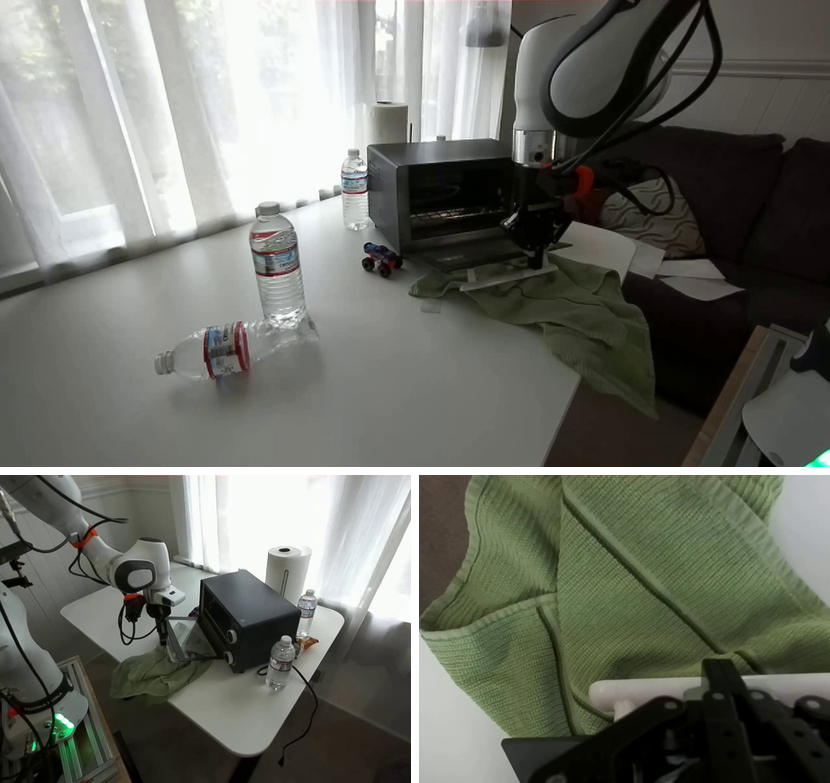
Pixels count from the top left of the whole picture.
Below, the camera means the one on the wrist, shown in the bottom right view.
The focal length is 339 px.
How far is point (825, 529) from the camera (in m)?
0.216
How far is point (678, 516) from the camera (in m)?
0.195
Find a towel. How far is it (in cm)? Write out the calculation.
Position in the image: (646, 595)
Endpoints: (430, 606), (826, 606)
Apparent size = 826 − 430 = 396 px
Real size ≈ 26.2 cm
Depth = focal length × real size ÷ apparent size = 339 × 26.2 ÷ 396 = 22.4 cm
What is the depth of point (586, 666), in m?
0.218
